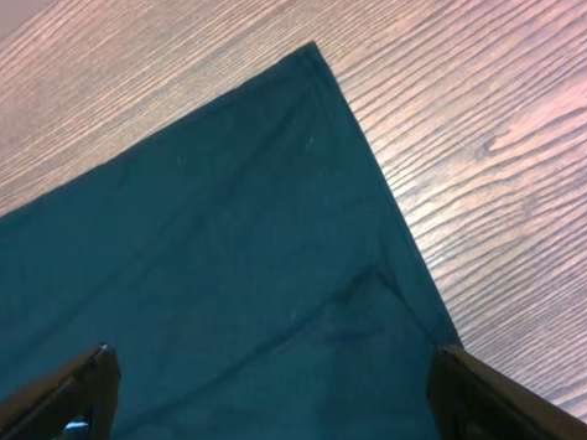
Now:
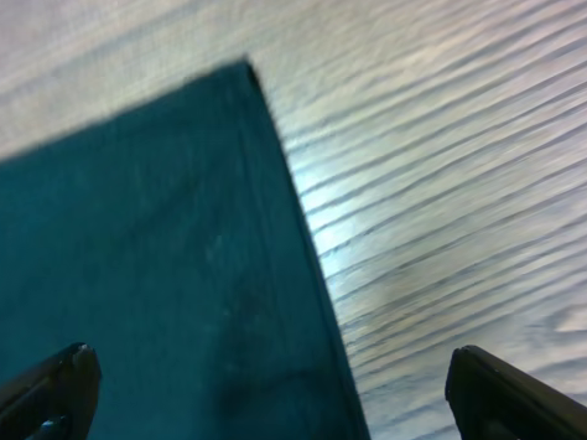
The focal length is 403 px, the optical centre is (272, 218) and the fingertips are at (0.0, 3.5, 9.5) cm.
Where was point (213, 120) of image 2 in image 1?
[299, 77]
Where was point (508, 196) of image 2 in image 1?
[453, 88]
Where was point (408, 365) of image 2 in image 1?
[413, 181]
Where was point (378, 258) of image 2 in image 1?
[389, 132]
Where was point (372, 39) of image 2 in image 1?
[368, 20]
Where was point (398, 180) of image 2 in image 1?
[393, 91]
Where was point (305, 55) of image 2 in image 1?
[332, 35]
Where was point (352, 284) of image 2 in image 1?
[377, 147]
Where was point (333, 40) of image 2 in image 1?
[347, 25]
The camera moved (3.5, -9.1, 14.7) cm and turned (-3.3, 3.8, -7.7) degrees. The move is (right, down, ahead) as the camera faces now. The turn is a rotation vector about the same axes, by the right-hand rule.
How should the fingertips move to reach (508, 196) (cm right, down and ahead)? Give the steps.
In image 1: (453, 88)
Lens distortion: small
Without the rotation = (453, 88) rotated by (3.3, -3.8, 7.7) degrees = (442, 90)
Parallax in y = 90 - 196 = -106 px
Pixels from centre = 90 - 218 = -128 px
Depth = (focal length · move down - pixels from centre · move ahead) / parallax = (403 · (-9.1) - (-128) · 14.7) / (-106) = (-3667.3 - (-1881.6)) / (-106) = -1785.7 / (-106) = 16.8 cm
Right of the camera = (x - centre x) · depth / focal length = (508 - 272) · 16.8 / 403 = 9.8 cm
Down from the camera = (y - centre y) · depth / focal length = (196 - 218) · 16.8 / 403 = -0.9 cm
Offset = (right, down, depth) - fingertips = (9.8, -0.9, 16.8) - (0.0, 3.5, 9.5) = (9.8, -4.4, 7.3) cm
If I closed now, would that point be between the fingertips? no
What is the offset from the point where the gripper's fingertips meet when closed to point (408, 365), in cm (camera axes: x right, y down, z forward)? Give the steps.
In image 1: (413, 181)
Lens distortion: small
Without the rotation = (413, 181) rotated by (3.3, -3.8, 7.7) degrees = (390, 176)
Parallax in y = 176 - 365 = -189 px
Pixels from centre = 176 - 218 = -42 px
Depth = (focal length · move down - pixels from centre · move ahead) / parallax = (403 · (-9.1) - (-42) · 14.7) / (-189) = (-3667.3 - (-617.4)) / (-189) = -3049.9 / (-189) = 16.1 cm
Right of the camera = (x - centre x) · depth / focal length = (408 - 272) · 16.1 / 403 = 5.4 cm
Down from the camera = (y - centre y) · depth / focal length = (365 - 218) · 16.1 / 403 = 5.9 cm
Offset = (right, down, depth) - fingertips = (5.4, 5.9, 16.1) - (0.0, 3.5, 9.5) = (5.4, 2.4, 6.6) cm
If I closed now, would that point be between the fingertips? no
